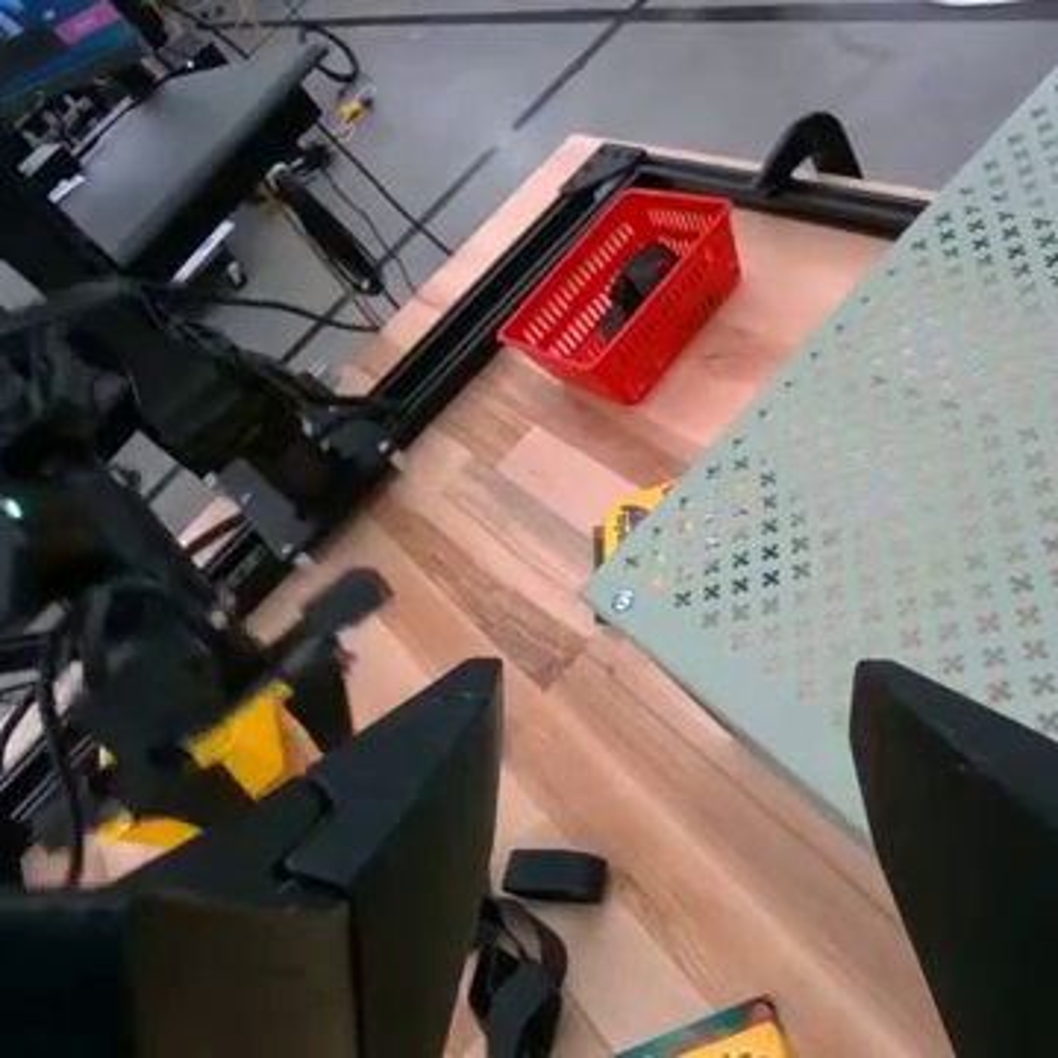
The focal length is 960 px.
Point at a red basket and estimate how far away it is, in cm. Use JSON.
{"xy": [551, 327], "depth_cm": 69.9}
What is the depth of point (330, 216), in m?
1.66
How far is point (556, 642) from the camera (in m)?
0.56
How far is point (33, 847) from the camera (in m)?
0.72
